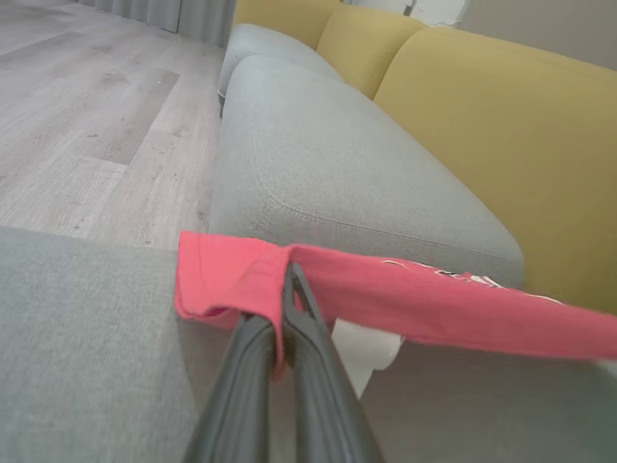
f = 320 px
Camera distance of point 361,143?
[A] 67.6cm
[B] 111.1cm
[A] 67.6cm
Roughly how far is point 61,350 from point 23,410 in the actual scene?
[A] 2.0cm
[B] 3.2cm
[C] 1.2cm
[B] 3.2cm
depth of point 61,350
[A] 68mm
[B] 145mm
[B] 145mm
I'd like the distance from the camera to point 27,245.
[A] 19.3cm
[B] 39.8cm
[A] 19.3cm
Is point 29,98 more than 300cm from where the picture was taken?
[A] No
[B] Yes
[A] No
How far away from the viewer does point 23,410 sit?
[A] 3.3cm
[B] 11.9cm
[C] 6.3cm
[B] 11.9cm
